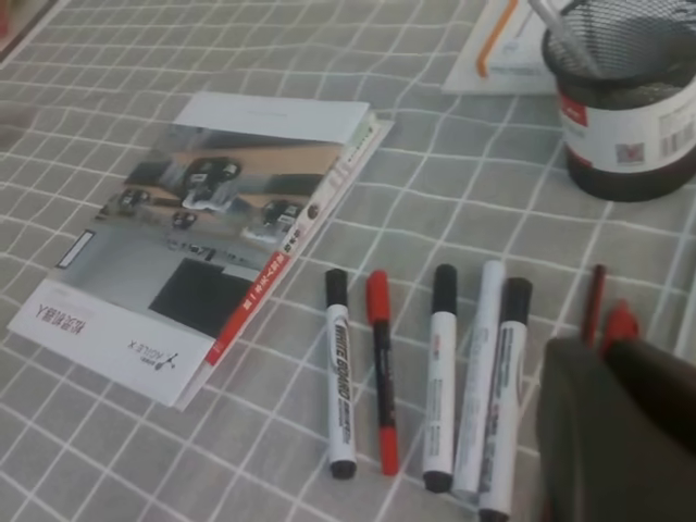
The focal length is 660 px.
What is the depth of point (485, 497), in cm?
33.7
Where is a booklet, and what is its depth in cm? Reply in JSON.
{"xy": [175, 265], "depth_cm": 50.8}
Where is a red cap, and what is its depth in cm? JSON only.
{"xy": [377, 285], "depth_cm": 43.3}
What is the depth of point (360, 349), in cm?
42.0
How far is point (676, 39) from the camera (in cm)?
37.2
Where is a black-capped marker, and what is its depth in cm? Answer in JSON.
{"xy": [342, 419], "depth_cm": 38.5}
